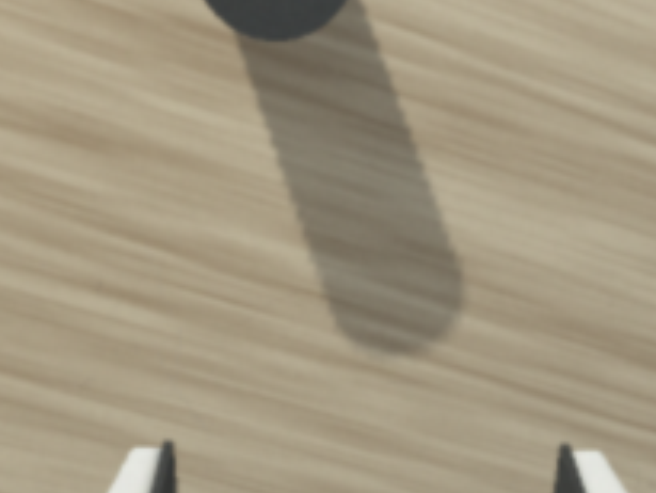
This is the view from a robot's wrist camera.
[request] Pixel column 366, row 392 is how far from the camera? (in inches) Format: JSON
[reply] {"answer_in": 12.3}
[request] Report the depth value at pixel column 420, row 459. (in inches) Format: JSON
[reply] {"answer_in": 12.6}
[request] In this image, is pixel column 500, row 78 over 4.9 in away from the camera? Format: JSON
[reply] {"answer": true}
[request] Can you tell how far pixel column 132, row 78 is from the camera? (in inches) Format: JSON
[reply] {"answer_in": 11.1}
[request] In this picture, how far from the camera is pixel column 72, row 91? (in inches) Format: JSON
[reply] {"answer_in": 11.1}
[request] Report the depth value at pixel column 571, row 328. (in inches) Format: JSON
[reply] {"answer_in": 12.2}
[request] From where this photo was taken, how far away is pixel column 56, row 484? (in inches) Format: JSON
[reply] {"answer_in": 12.4}
